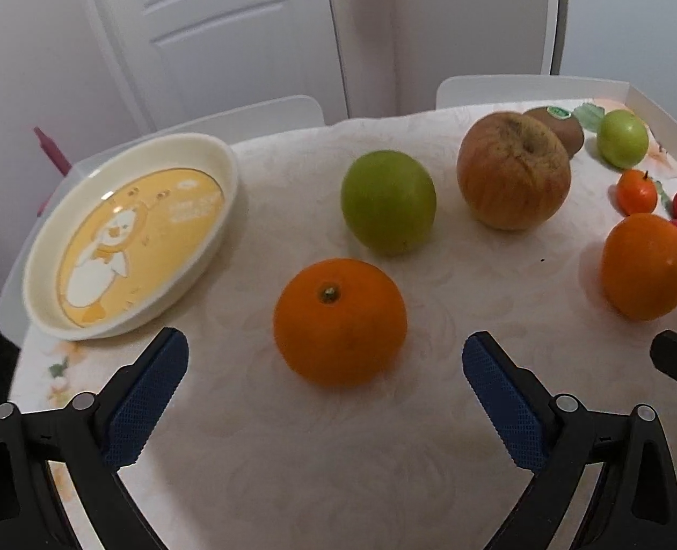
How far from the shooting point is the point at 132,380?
74 mm

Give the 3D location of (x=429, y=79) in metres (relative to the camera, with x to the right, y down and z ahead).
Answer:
(0.240, -0.495, 0.717)

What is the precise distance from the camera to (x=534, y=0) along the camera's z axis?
0.775ft

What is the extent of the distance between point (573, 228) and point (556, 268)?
0.04 m

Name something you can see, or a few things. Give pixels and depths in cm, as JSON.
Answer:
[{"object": "orange", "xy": [339, 323], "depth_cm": 12.2}]

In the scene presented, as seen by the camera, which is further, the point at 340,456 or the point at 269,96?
the point at 269,96

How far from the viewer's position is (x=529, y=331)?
0.15 meters

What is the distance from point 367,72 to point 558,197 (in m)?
1.08

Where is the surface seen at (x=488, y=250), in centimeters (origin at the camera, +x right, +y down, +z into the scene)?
(8.7, -1.3, 17.9)

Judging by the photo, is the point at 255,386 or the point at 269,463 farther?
the point at 255,386

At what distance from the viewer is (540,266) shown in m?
0.17

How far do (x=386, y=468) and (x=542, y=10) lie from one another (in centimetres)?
45.6

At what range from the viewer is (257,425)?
0.14m

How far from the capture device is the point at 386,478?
120 mm

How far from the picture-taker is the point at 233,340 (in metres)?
0.17

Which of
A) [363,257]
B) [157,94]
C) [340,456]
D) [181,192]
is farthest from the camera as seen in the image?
[157,94]

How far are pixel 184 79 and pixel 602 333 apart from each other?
1251 millimetres

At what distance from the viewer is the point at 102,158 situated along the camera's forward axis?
0.834 feet
